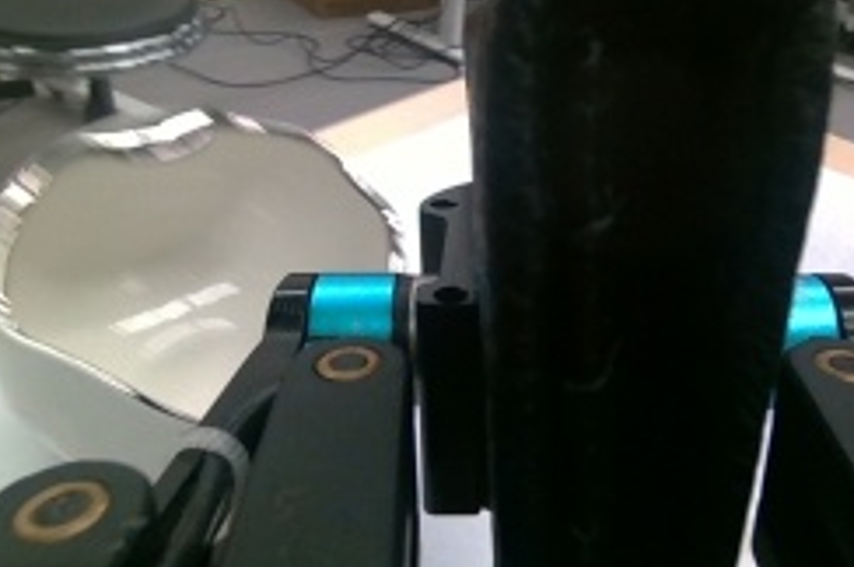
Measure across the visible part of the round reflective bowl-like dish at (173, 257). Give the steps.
Real size ≈ 13.2 cm
Edges: (5, 395), (300, 131)
Size in pixels = sqrt((300 - 5)^2 + (395 - 131)^2) = 396 px
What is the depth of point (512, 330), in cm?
6.5
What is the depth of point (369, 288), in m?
0.091
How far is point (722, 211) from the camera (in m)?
0.060
